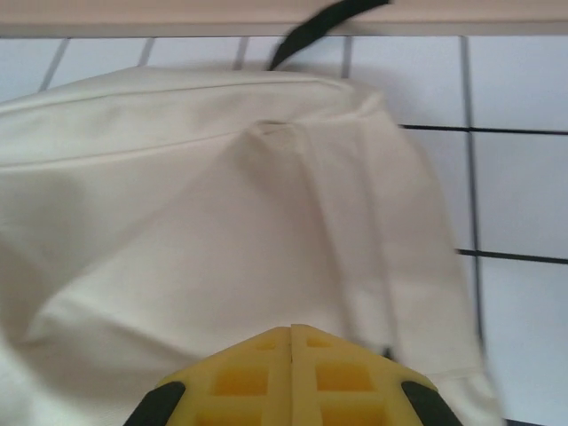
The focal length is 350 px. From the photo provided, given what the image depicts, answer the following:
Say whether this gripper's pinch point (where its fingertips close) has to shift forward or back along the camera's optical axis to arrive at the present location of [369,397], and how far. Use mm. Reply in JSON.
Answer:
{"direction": "back", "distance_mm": 34}

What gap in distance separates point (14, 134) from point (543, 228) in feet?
1.39

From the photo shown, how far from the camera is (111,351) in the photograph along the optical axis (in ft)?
0.74

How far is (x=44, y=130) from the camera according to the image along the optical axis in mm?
299

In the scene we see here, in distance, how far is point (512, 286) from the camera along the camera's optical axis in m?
0.23

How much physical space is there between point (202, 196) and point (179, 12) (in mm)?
216

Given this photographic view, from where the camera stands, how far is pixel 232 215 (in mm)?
261

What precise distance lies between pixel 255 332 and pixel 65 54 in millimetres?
353

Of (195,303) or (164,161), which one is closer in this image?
(195,303)

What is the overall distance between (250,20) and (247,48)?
0.119 feet

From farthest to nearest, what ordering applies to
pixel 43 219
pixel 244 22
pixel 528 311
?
pixel 244 22
pixel 43 219
pixel 528 311

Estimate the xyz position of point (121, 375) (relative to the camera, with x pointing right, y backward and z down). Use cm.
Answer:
(-10.3, -22.0, 10.1)

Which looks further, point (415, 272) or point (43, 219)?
point (43, 219)

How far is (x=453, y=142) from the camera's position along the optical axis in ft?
0.88

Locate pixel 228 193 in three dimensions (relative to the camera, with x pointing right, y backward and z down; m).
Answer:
(-0.042, -0.269, -0.018)

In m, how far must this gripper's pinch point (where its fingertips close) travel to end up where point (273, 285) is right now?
0.14

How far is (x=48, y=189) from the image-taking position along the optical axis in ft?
0.94

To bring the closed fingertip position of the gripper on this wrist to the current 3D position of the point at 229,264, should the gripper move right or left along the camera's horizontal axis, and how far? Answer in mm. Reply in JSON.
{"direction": "left", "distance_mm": 40}

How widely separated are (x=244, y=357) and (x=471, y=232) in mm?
220

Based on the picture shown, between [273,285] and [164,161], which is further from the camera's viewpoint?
[164,161]

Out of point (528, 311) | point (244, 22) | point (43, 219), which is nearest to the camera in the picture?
point (528, 311)

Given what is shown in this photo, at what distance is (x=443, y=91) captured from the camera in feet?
0.94

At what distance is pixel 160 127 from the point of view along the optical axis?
29.3 centimetres

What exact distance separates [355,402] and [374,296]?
0.582 feet

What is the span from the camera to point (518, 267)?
23.0 cm

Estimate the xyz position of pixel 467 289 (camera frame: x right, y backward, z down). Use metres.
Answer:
(0.120, -0.227, 0.048)

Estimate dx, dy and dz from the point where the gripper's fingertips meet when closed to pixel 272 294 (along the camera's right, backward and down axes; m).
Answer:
(-0.009, -0.142, 0.017)
